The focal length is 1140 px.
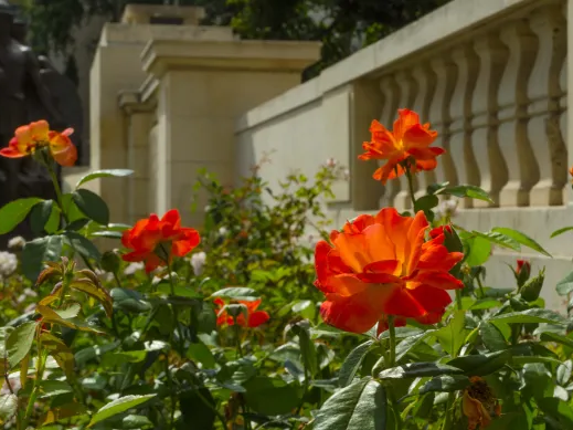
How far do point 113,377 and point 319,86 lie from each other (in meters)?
4.74

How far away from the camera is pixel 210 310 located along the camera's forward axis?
7.92 ft

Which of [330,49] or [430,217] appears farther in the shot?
[330,49]

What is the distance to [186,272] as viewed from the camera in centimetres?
448

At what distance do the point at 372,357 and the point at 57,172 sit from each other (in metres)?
13.4

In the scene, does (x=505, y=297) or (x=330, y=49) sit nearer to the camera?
(x=505, y=297)

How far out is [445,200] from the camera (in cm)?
417

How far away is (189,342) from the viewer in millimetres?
2515

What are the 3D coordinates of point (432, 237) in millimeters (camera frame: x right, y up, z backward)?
(196, -30, -1533)

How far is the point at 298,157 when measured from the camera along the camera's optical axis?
26.2 feet

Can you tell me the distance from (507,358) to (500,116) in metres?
3.40

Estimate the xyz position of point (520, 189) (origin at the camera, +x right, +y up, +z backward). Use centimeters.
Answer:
(94, 10, -457)

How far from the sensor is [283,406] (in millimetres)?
2331

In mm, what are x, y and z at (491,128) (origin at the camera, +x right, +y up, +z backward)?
(883, 370, -4896)

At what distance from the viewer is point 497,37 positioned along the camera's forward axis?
4856 millimetres

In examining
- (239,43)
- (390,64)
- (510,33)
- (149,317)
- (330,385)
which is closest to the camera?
(330,385)

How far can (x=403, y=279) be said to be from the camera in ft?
4.42

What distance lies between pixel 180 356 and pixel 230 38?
24.8 feet

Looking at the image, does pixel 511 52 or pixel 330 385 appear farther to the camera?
pixel 511 52

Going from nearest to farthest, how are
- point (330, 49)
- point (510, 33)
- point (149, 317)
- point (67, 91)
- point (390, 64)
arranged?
point (149, 317)
point (510, 33)
point (390, 64)
point (67, 91)
point (330, 49)

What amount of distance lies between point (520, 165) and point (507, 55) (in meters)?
0.56

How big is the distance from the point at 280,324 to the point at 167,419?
143 cm

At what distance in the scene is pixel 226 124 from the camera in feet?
32.6
